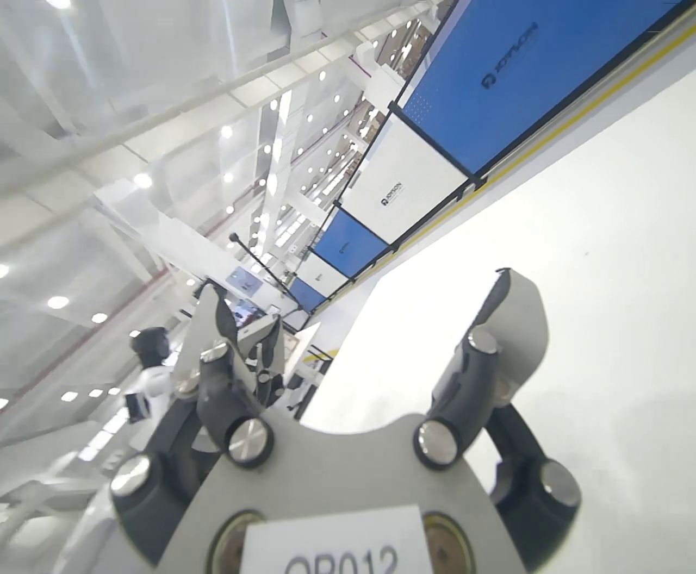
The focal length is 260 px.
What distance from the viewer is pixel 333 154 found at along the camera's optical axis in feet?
20.809

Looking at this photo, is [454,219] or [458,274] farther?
[454,219]

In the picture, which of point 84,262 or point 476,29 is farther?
point 84,262

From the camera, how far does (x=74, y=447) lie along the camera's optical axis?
5297mm

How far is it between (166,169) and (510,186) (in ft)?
19.229

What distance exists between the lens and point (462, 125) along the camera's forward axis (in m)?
2.038

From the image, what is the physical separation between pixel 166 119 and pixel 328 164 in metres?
3.405

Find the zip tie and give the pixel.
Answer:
(259, 263)

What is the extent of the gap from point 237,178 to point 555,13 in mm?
6278

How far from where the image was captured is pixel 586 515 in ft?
0.424

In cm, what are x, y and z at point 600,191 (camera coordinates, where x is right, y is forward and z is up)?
(26.6, 26.3, 9.0)

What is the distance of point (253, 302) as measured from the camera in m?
5.291

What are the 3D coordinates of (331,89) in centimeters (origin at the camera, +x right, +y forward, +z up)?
(-52.8, 642.7, 491.5)

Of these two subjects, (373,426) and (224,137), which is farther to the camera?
(224,137)

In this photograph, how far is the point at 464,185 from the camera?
2.406m

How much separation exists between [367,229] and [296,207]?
11.452 feet

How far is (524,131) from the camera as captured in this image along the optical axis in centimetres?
190.0

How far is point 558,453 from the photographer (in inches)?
6.14
